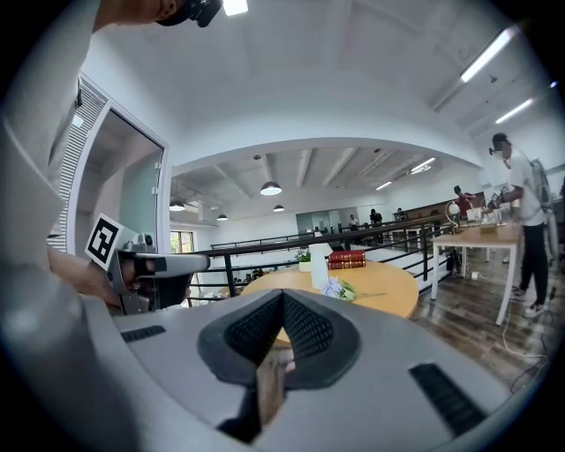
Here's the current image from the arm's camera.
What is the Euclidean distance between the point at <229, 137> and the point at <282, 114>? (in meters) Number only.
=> 0.71
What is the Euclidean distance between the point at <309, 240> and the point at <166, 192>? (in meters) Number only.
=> 1.72
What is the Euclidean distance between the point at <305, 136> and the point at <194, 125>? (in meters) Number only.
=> 1.53
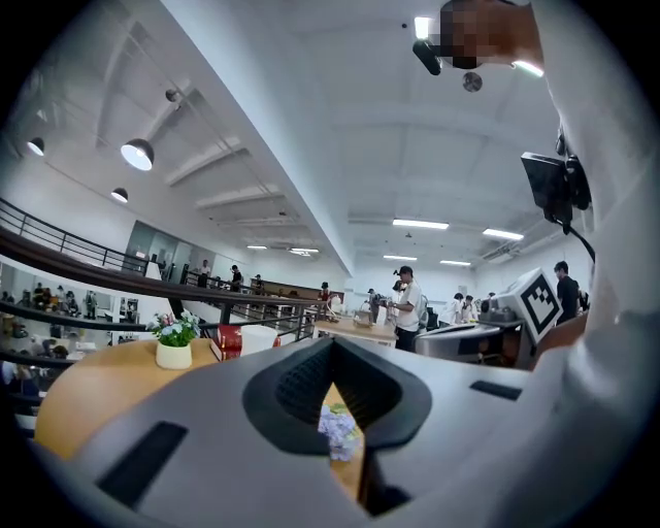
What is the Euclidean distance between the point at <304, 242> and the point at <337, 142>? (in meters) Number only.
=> 3.96
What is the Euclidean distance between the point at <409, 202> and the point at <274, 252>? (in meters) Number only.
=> 5.09
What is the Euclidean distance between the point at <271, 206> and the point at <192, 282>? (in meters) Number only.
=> 3.88
